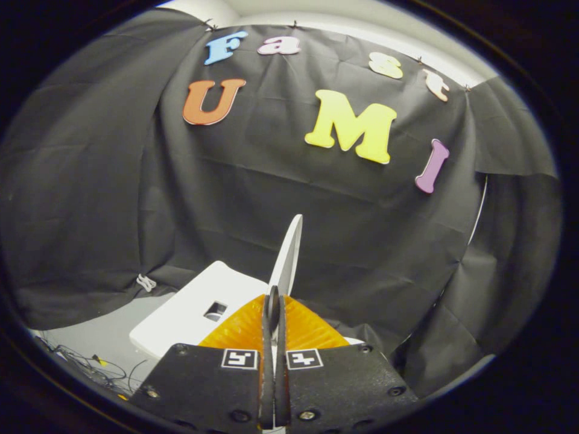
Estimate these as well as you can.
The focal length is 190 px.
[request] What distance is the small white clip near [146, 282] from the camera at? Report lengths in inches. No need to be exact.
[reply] The camera is 38 inches from the small white clip near [146, 282].
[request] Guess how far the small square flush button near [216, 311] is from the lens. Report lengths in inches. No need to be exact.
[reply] About 13 inches from the camera.
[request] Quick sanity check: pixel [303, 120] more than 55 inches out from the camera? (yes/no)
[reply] no
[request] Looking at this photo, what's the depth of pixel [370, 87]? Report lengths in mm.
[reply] Looks like 682 millimeters.
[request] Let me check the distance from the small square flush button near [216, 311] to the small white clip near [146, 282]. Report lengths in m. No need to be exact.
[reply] About 1.05 meters, straight-line.
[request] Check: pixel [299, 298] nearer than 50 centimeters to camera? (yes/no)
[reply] no
